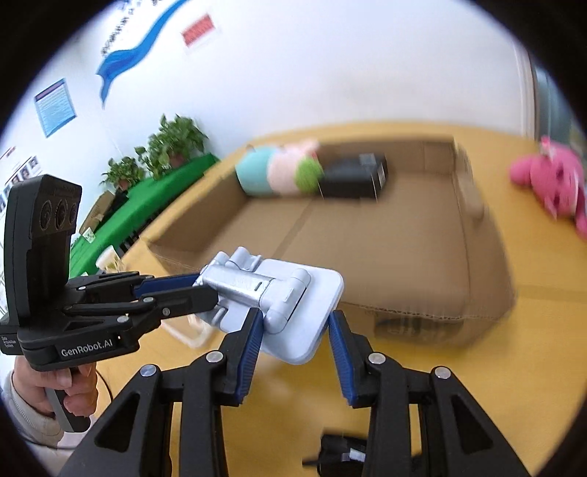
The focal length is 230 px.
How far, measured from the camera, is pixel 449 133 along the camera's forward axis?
0.530 meters

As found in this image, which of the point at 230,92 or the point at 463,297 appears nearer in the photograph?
the point at 463,297

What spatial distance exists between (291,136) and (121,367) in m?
0.959

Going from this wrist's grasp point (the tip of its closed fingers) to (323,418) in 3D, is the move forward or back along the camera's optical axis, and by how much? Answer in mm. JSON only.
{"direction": "forward", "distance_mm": 31}

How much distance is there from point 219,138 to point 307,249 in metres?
1.140

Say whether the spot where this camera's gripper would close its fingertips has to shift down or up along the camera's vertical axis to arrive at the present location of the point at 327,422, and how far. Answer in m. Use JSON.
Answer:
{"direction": "down", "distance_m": 0.111}

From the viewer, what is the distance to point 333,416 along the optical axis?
159 mm

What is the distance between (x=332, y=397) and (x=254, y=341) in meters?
0.131

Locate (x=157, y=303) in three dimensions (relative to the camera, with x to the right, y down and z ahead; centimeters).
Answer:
(-8.5, 3.1, 11.8)

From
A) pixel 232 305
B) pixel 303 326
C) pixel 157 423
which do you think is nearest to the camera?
pixel 157 423

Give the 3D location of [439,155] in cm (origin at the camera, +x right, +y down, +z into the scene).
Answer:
(24.6, -16.7, 29.9)

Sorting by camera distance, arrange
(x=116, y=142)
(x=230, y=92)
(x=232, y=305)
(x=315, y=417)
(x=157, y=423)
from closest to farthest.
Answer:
(x=157, y=423), (x=232, y=305), (x=315, y=417), (x=230, y=92), (x=116, y=142)

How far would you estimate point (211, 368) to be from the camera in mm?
68

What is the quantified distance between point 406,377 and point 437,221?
0.897 feet

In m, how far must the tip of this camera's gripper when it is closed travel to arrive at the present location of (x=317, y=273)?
0.028

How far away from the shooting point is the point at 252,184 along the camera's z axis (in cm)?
41.1

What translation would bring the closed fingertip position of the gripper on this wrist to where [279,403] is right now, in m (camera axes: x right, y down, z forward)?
(-0.016, 0.105, 0.051)

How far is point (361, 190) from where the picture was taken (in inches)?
13.09

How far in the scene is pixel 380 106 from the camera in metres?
0.693

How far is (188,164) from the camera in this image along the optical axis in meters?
1.174

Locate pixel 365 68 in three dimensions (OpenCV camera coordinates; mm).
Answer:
(263, -693, 597)

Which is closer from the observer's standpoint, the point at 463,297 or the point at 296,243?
the point at 463,297

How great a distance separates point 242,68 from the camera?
758 millimetres

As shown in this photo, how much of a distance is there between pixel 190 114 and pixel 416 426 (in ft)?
5.030

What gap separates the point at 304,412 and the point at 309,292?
130 millimetres

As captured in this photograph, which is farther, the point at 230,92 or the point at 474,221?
the point at 230,92

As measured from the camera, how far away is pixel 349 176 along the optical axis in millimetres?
331
